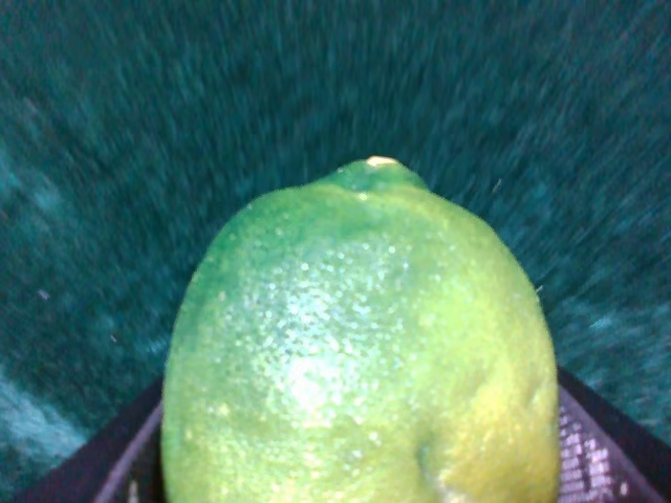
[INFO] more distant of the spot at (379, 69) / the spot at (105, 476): the spot at (379, 69)
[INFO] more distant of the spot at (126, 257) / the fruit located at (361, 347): the spot at (126, 257)
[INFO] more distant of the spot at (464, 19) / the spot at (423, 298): the spot at (464, 19)
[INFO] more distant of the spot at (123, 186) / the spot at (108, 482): the spot at (123, 186)
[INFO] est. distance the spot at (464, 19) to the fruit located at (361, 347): 10.8 centimetres
